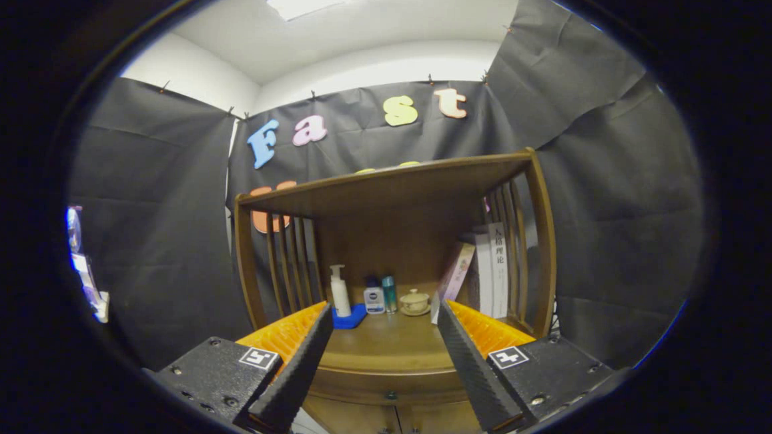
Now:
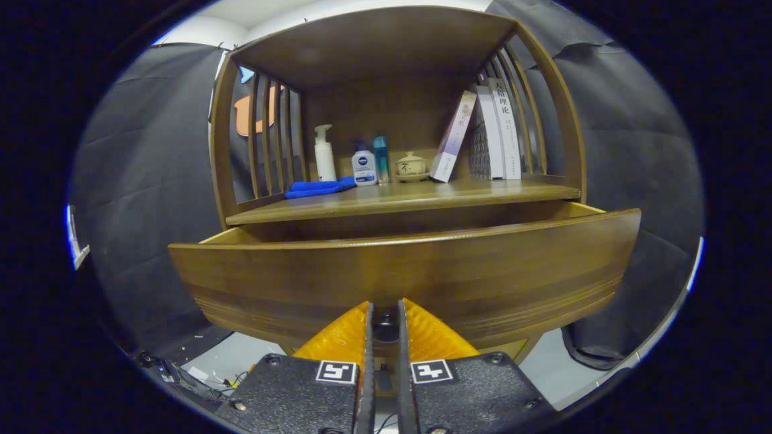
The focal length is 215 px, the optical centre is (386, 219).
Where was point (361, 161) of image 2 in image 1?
[372, 296]
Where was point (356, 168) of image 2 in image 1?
[367, 301]
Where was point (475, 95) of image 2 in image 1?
[473, 247]
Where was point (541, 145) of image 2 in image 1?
[524, 304]
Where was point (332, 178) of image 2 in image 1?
[347, 311]
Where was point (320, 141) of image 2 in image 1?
[335, 278]
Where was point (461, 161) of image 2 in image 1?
[461, 289]
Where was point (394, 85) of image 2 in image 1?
[401, 216]
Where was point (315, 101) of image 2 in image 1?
[327, 226]
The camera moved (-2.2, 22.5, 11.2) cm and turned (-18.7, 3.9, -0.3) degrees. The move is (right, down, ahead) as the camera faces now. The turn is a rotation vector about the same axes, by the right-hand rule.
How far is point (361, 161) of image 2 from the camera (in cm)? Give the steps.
Same point in image 1: (372, 296)
Lens distortion: too large to triangulate
Depth: about 54.1 cm
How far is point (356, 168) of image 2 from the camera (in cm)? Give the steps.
Same point in image 1: (367, 301)
Lens distortion: too large to triangulate
Depth: about 54.9 cm
